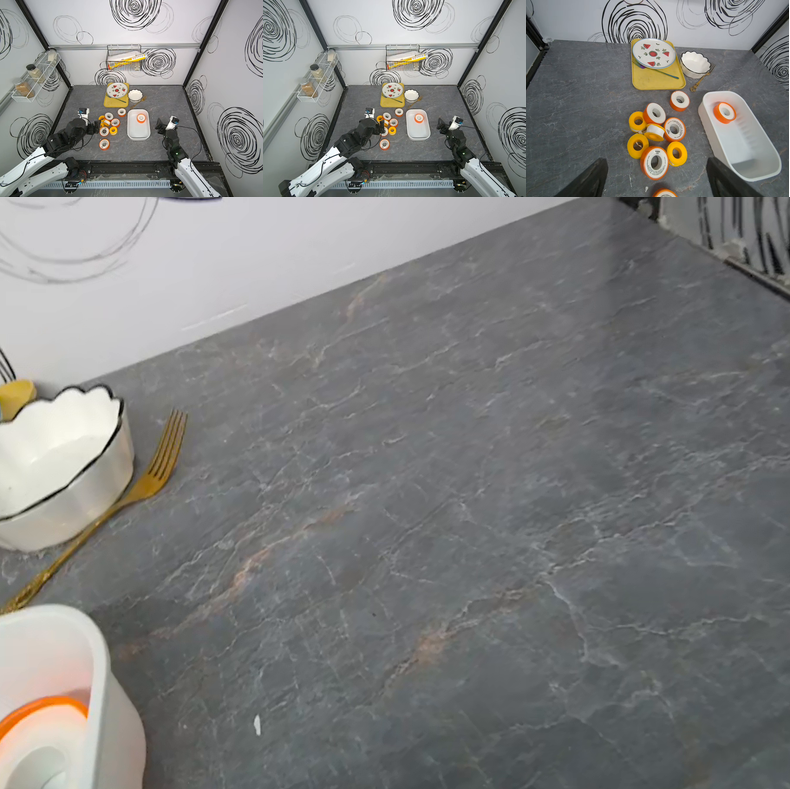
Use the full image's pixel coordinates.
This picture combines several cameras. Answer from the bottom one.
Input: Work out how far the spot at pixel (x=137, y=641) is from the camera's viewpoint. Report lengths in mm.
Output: Around 300 mm.
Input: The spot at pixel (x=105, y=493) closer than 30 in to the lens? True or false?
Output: true
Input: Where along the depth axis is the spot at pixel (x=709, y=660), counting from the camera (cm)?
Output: The camera is 25.8 cm from the spot at pixel (x=709, y=660).
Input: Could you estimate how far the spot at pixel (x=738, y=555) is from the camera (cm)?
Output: Its depth is about 28.8 cm.
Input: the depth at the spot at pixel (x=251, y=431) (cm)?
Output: Roughly 41.3 cm.
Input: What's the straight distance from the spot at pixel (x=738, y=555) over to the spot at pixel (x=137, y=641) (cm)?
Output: They're about 28.7 cm apart.
